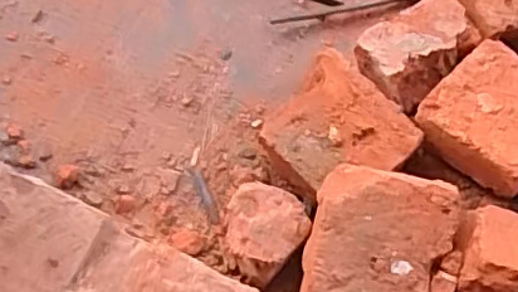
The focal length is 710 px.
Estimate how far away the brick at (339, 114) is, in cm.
59.6
